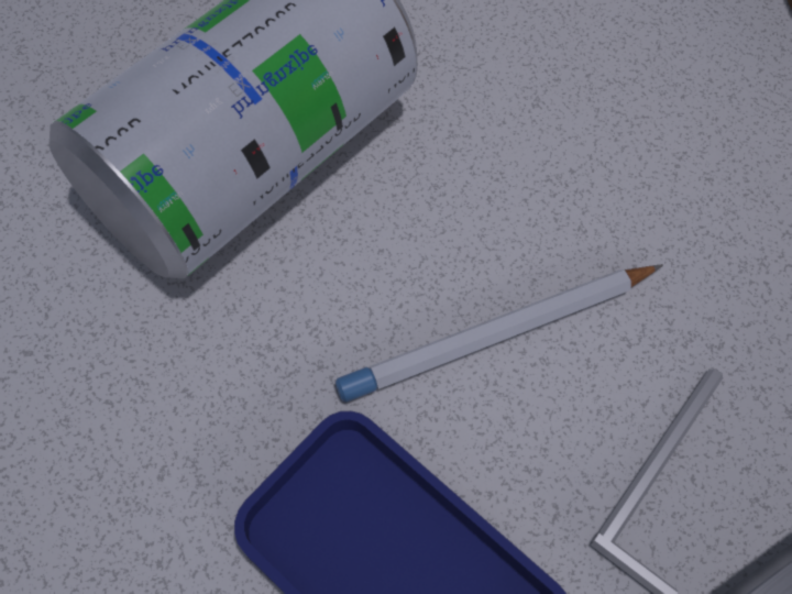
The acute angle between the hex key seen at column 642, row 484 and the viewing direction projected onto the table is 35 degrees.
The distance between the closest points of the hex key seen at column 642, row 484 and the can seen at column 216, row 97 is 0.151 m.
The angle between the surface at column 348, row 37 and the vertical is 49 degrees.
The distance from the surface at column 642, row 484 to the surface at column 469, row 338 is 0.075 m.
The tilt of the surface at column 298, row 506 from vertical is 90 degrees.
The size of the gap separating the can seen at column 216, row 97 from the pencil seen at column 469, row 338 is 0.060 m.
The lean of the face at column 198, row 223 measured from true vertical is 19 degrees.
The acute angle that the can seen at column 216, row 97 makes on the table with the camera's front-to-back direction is 40 degrees.
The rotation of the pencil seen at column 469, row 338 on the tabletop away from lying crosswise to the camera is 23 degrees.
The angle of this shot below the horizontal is 64 degrees.
